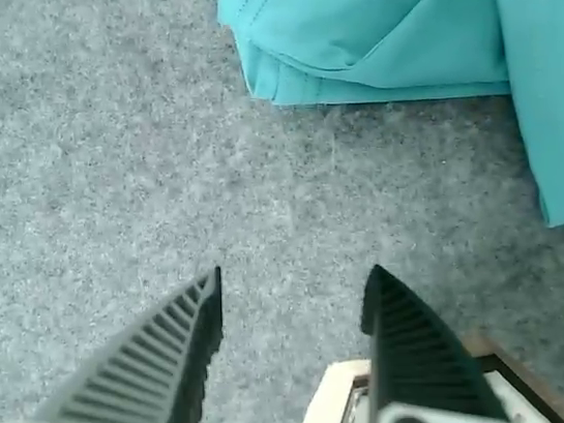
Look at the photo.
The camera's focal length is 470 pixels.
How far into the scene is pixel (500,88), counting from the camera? Somewhere near 196mm.
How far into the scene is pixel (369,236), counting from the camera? Somewhere near 214mm.
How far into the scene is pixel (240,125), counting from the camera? Somewhere near 212mm.
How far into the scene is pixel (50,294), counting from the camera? Somewhere near 240mm.
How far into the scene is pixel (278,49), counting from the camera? Somewhere near 197mm.
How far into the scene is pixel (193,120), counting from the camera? Somewhere near 214mm.
